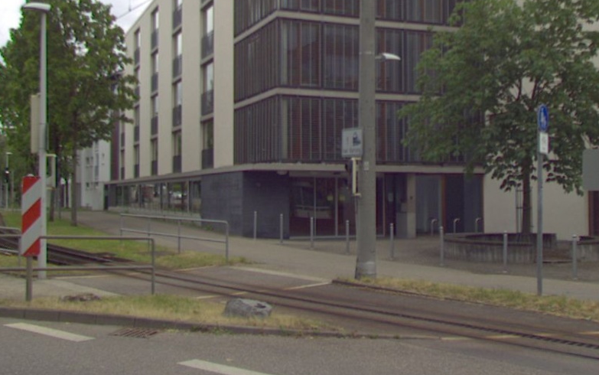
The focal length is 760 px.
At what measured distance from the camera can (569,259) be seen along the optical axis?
1839 centimetres

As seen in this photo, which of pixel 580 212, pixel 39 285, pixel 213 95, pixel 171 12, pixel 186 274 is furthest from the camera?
pixel 171 12

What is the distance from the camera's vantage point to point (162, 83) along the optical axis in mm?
45706

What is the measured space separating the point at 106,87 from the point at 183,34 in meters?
10.0

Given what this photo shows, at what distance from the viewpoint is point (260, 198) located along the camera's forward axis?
1055 inches

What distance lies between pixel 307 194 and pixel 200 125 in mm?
7343

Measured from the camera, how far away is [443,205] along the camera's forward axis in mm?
33271

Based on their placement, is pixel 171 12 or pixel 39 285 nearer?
pixel 39 285

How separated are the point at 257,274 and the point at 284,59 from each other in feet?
46.5

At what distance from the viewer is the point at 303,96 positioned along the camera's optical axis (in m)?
27.6

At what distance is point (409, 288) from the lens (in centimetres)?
1237

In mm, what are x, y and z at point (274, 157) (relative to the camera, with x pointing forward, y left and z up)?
(27500, 905, 1071)

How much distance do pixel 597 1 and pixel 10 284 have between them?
1622cm

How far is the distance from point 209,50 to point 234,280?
24.1 meters

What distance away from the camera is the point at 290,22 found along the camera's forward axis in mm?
28303

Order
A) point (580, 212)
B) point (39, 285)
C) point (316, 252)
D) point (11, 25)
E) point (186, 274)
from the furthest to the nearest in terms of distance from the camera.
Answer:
point (11, 25), point (580, 212), point (316, 252), point (186, 274), point (39, 285)

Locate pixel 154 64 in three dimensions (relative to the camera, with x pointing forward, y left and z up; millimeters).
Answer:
(49687, 9487, 7792)

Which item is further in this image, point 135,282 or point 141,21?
point 141,21

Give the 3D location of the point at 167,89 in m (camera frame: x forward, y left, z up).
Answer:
(44.51, 7.73, 5.61)

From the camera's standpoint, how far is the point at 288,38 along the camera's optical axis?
27413 mm

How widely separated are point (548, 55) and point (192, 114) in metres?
23.6

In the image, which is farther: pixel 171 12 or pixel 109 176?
pixel 109 176

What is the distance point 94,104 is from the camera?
109 feet
